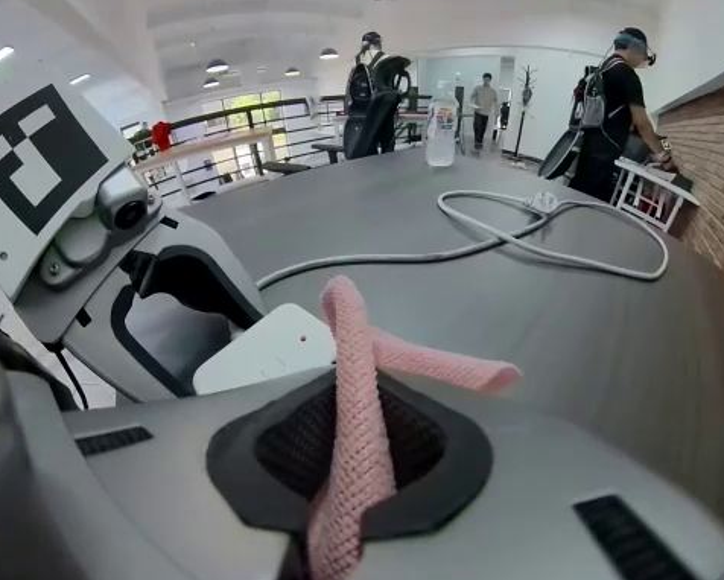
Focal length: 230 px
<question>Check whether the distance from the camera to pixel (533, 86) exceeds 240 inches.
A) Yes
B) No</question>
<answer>B</answer>
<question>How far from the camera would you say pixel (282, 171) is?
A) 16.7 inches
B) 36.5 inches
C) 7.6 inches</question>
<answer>B</answer>
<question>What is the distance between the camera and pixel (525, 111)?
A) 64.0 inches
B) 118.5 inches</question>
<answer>B</answer>
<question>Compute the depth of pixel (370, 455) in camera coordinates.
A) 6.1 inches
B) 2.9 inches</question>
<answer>B</answer>
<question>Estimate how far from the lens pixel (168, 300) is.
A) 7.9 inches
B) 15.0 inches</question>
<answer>A</answer>
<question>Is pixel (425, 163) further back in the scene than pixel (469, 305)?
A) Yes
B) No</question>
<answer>A</answer>
